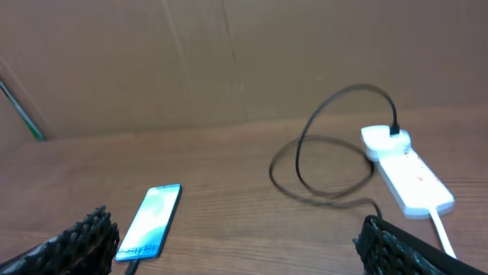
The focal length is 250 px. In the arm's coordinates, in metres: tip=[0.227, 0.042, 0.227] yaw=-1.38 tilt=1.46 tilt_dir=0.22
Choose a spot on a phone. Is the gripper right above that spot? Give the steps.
Phone: pixel (142, 243)
Where the gripper would land: below the picture
Error right in the picture ~ -0.210 m
Error up in the picture ~ 0.183 m
Picture right, in the arm's axes = (cos(yaw), sin(yaw)) = (cos(-1.38), sin(-1.38)) = (0.190, -0.982)
Picture up, in the arm's axes = (-sin(yaw), cos(yaw)) = (0.982, 0.190)
Move = error right * picture right + error up * picture up = -0.210 * (0.190, -0.982) + 0.183 * (0.982, 0.190) = (0.140, 0.241) m
New position = tip + move = (0.227, 0.042) + (0.140, 0.241) = (0.367, 0.283) m
Length of the move = sqrt(0.140**2 + 0.241**2) = 0.279 m
Lined up (within 0.02 m)? 0.279 >= 0.02, so no
